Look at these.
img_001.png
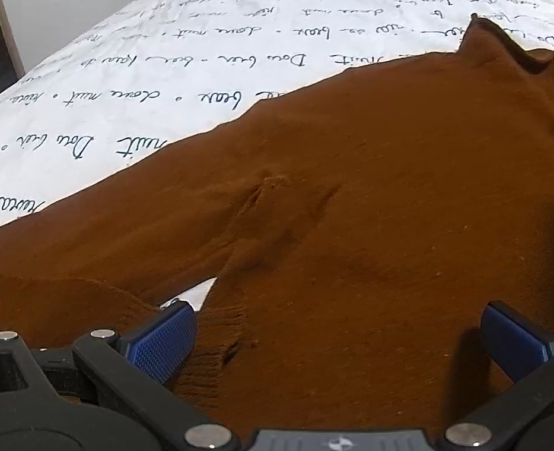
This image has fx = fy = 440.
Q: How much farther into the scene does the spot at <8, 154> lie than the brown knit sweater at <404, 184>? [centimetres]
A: 8.6 centimeters
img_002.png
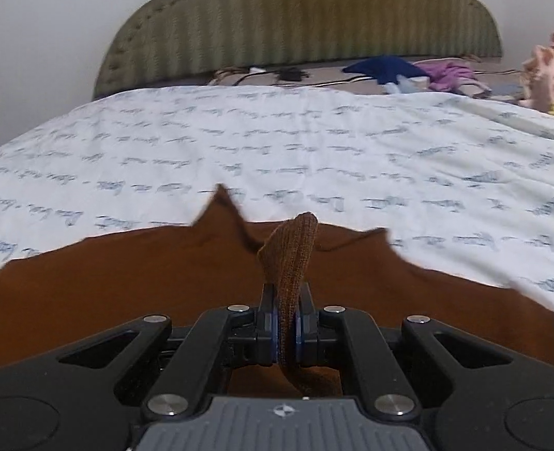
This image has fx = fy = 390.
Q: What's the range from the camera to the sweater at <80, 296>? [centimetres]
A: 25.5 centimeters
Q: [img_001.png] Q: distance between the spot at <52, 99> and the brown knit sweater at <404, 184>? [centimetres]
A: 31.4 centimeters
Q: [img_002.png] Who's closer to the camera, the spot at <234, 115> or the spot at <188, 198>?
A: the spot at <188, 198>
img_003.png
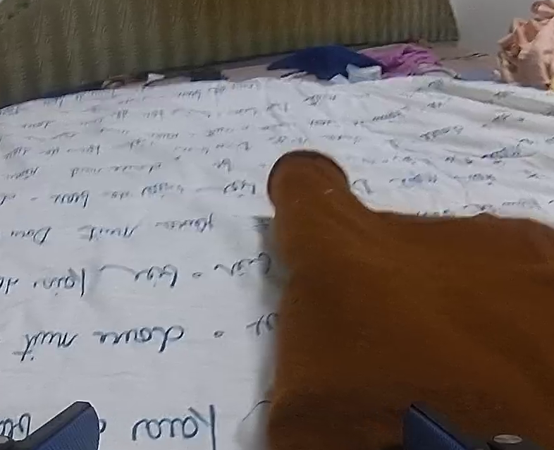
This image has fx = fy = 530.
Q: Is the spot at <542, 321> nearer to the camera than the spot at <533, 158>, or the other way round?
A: the spot at <542, 321>
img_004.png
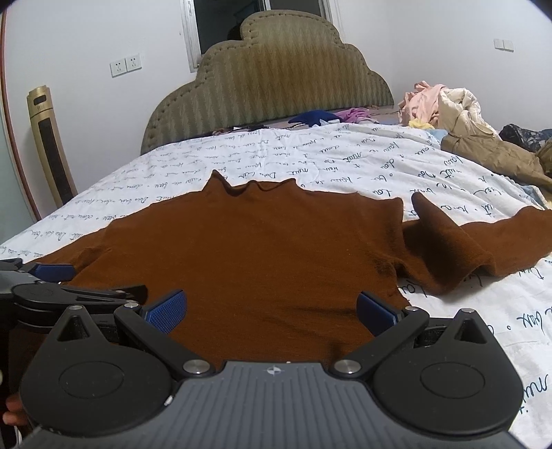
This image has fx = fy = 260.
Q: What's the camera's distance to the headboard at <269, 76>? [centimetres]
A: 139.2 centimeters
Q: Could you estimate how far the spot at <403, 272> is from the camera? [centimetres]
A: 21.0 centimeters
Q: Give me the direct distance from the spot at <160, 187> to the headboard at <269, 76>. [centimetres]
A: 125.0 centimeters
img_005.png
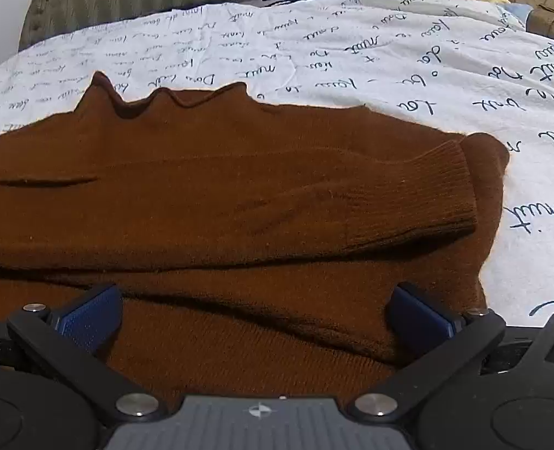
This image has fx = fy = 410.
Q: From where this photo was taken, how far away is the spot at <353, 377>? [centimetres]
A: 12.3 centimeters
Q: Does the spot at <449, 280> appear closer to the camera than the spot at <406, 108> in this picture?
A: yes
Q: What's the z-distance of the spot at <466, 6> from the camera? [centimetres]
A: 51.6 centimeters
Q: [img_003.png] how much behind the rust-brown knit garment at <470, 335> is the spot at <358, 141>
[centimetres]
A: 37.0 centimeters
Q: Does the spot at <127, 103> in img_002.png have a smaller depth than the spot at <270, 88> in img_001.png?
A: no
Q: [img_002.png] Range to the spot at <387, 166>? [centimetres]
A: 44.3 centimeters
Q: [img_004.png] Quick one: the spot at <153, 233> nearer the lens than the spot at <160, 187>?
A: yes
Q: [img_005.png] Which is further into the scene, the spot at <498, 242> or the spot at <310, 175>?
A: the spot at <310, 175>
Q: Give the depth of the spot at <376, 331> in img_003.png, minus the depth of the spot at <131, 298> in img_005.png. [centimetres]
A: 3.9 centimeters
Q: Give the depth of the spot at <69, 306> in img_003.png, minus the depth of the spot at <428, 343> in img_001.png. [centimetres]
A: 13.9 centimeters
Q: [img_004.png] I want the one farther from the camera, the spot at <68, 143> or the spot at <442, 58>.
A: the spot at <442, 58>
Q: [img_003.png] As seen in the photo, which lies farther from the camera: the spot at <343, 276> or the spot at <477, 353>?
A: the spot at <343, 276>
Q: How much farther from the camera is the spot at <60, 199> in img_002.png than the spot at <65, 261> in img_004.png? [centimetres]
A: 8.7 centimeters
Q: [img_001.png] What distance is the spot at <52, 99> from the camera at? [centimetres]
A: 35.3 centimeters
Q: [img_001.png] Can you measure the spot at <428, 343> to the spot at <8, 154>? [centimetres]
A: 32.4 centimeters
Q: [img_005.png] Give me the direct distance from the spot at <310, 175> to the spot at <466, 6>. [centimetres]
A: 51.9 centimeters
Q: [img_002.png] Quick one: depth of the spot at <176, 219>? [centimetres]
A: 35.4 centimeters
